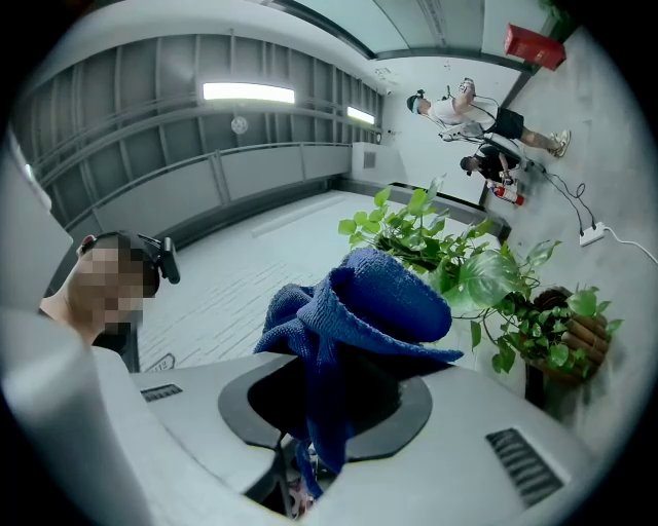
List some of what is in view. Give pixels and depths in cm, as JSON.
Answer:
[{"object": "blue cloth", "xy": [359, 308], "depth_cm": 9.2}]

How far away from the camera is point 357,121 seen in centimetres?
287.6

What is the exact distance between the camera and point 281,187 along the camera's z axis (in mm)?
2055

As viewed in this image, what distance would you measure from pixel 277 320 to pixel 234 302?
106.4cm

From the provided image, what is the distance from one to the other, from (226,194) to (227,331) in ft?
4.85

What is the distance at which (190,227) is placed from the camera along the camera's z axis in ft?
4.32

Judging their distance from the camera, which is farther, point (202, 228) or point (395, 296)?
point (202, 228)

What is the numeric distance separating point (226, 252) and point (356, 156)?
3.03m

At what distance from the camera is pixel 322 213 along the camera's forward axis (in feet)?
6.88

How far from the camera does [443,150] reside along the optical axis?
315.5cm

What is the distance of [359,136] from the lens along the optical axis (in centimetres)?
314.4

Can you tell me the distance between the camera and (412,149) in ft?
11.85

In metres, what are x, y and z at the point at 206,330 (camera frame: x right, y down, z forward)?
(-0.772, 0.425, 0.775)

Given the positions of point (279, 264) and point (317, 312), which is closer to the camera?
point (317, 312)

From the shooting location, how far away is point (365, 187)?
2980mm

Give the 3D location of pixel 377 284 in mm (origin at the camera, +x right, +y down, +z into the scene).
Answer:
(27, 12, 86)

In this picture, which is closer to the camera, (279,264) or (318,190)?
(279,264)

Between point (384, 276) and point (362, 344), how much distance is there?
0.04 m
